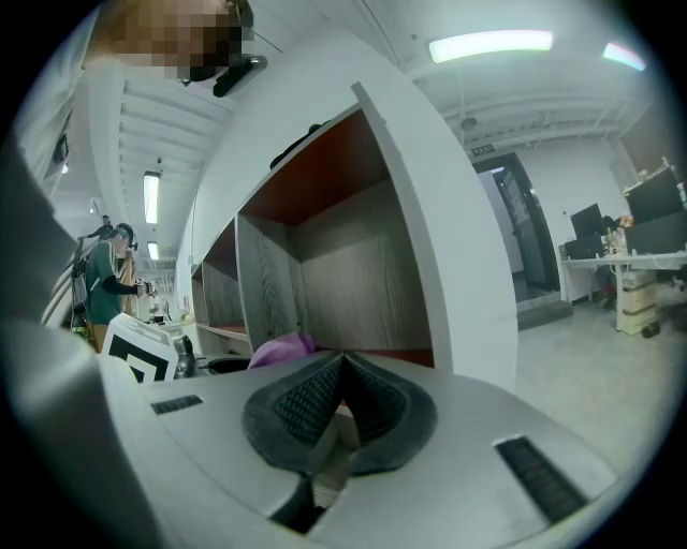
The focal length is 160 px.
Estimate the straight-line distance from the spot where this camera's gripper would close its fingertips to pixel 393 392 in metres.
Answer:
0.055

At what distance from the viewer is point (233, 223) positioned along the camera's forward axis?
0.883 feet

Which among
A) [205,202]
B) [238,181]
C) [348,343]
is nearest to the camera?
[348,343]

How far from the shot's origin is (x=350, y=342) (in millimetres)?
278

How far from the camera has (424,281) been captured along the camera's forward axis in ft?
0.308

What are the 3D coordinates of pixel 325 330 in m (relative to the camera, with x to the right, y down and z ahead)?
(-0.036, 0.121, 0.308)

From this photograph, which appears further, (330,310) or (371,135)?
(330,310)

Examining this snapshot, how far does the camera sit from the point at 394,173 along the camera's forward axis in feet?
0.334

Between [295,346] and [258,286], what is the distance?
0.414 feet

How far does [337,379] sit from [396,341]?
0.168 meters

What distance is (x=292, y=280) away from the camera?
318mm

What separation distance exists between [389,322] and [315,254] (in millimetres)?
189

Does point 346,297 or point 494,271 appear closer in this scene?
point 494,271

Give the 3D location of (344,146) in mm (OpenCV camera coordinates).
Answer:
(0, -142, 159)

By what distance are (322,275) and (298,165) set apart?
194 millimetres

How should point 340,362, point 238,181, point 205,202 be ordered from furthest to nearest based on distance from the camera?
point 205,202 > point 238,181 > point 340,362

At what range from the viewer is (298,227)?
348 mm

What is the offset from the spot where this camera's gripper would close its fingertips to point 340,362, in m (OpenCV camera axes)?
(0.005, 0.008, -0.010)

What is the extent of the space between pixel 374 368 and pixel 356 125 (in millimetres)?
208

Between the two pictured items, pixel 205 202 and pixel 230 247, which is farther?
pixel 205 202

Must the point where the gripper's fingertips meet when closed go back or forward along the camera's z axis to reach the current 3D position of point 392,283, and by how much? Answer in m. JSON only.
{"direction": "forward", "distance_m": 0.131}

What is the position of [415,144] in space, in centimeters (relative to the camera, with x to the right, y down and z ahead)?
(11.7, -20.4, 21.0)

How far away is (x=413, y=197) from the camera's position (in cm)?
9.6

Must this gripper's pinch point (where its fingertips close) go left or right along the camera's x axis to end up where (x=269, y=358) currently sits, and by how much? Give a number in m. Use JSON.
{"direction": "left", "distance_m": 0.080}

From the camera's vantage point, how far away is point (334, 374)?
90 millimetres

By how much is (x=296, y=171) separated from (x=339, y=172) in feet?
0.194

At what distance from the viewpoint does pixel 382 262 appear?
0.806ft
